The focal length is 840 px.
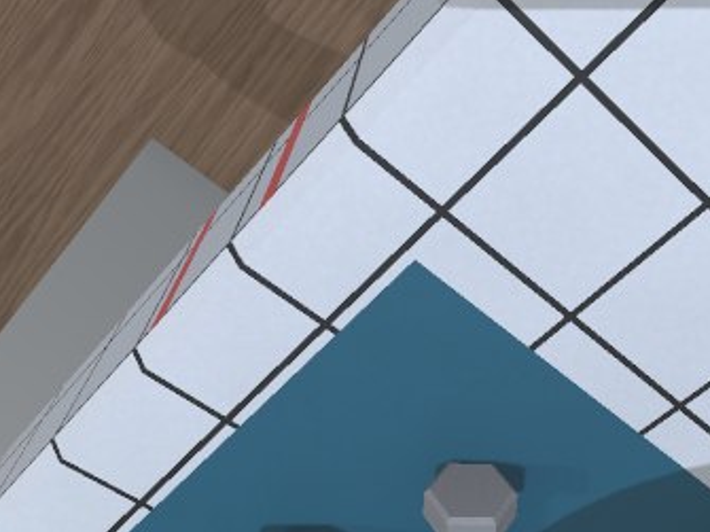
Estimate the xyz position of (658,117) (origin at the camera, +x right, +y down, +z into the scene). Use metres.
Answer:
(0.028, -0.013, 0.073)

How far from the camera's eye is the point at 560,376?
90 mm

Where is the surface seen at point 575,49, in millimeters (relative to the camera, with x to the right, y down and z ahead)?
(19, -19, 71)

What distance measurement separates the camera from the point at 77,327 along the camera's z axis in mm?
827

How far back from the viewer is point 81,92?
1107 millimetres

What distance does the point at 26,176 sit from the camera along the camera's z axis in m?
1.180

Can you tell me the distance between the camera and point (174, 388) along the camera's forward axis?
9.6 cm

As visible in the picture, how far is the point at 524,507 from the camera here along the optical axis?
101 mm

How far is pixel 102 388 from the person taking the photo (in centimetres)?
9.9

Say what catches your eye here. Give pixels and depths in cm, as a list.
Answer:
- bolt (469, 526): 9.0 cm

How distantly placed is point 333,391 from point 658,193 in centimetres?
4.1

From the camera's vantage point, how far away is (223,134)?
1115 millimetres
